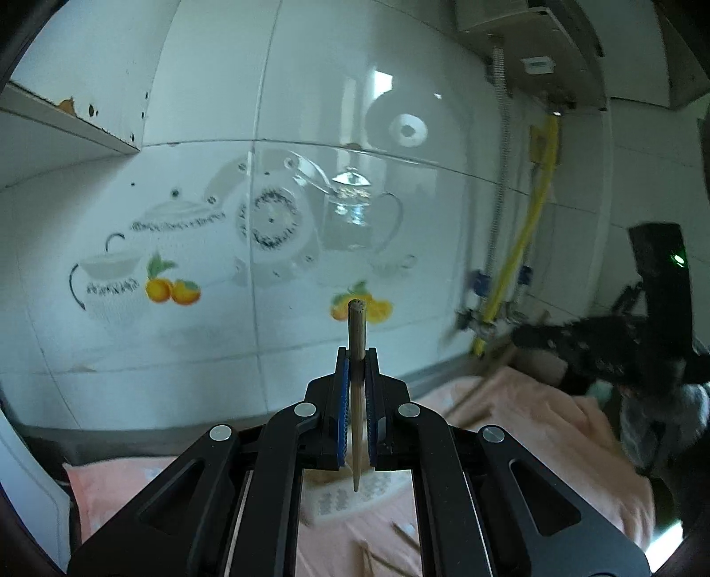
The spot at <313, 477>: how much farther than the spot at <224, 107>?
3.2 cm.
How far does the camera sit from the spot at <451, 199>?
39.2 cm.
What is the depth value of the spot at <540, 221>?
56.1 cm.
